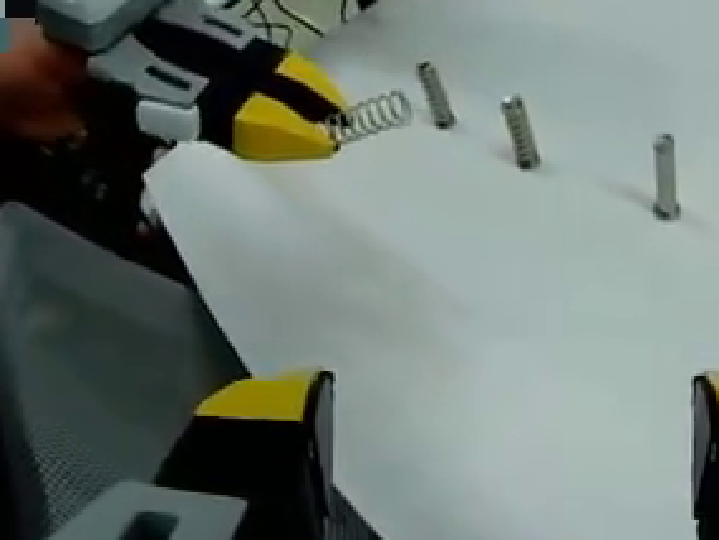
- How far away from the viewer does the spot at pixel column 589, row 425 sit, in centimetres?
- Depth: 23.4 centimetres.
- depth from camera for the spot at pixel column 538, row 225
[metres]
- It's roughly 0.319 metres from the lens.
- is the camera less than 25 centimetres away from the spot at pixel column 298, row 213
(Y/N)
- N
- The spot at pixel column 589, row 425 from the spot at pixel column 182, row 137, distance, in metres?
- I'd say 0.234 metres.
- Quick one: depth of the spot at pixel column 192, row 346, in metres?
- Estimated at 0.387 metres.
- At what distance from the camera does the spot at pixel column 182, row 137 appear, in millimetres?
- Somewhere near 238 millimetres.
